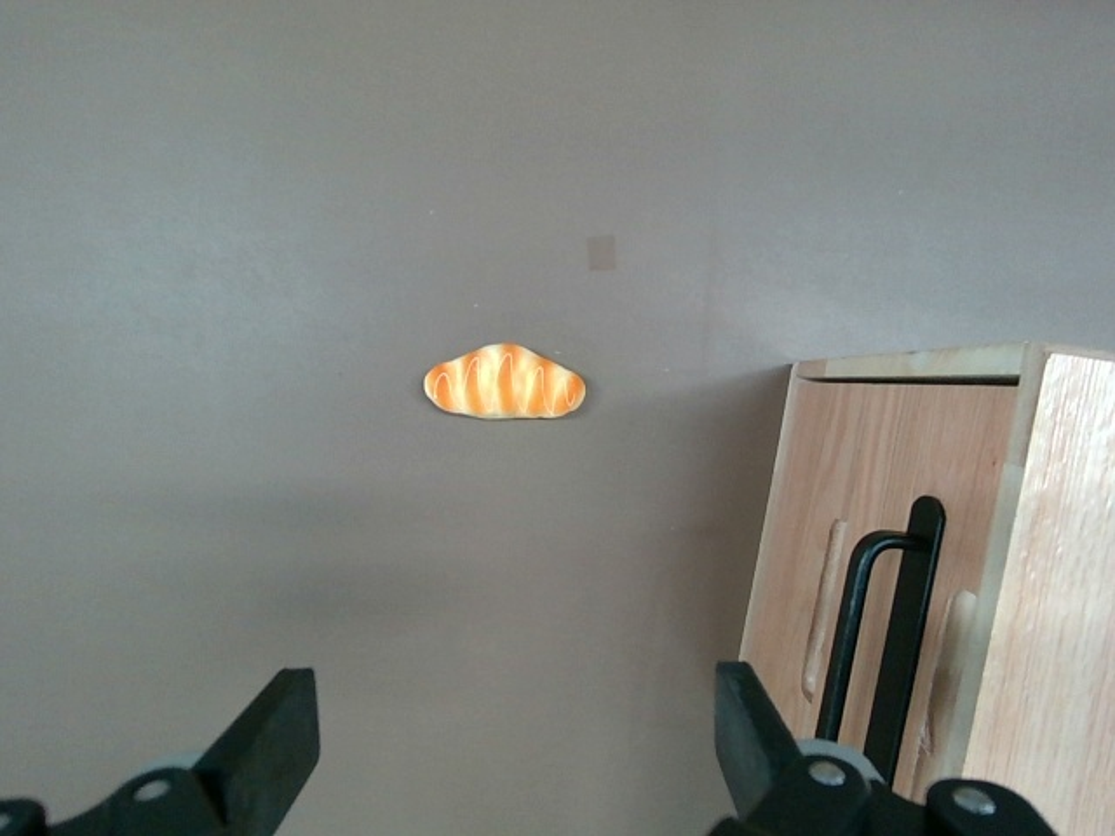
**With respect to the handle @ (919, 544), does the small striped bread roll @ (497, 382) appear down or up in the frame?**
up

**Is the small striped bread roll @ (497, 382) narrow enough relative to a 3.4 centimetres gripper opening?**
No.

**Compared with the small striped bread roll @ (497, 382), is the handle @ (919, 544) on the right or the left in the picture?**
right

